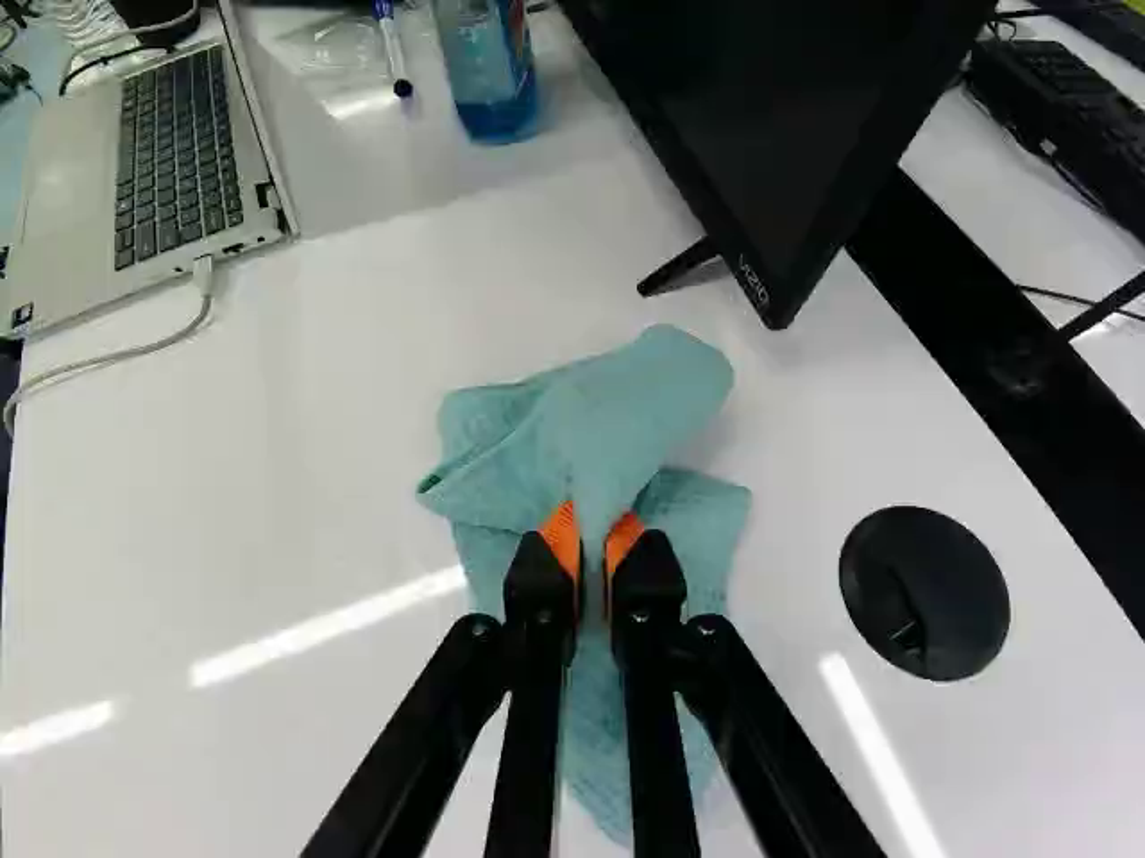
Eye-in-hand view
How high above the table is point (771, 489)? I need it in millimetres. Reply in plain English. Measured up from the table, point (771, 489) is at 0mm.
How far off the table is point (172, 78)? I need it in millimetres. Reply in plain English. Point (172, 78) is 15mm above the table.
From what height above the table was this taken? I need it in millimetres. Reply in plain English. The camera is 244mm above the table.
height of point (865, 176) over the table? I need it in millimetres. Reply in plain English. Measured up from the table, point (865, 176) is at 134mm.
